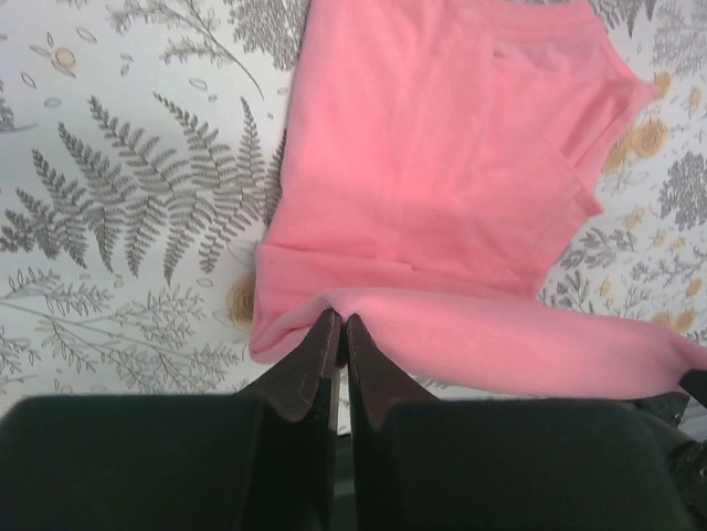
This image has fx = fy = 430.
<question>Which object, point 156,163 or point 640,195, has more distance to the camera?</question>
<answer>point 640,195</answer>
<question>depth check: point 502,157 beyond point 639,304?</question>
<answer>no</answer>
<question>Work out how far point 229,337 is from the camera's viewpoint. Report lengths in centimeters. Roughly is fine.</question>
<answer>27 cm</answer>
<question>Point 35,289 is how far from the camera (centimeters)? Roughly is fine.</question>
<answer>23 cm</answer>
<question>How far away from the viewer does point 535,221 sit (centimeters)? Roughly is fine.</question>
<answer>32 cm</answer>
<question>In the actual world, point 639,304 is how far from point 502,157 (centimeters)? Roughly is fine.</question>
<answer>24 cm</answer>
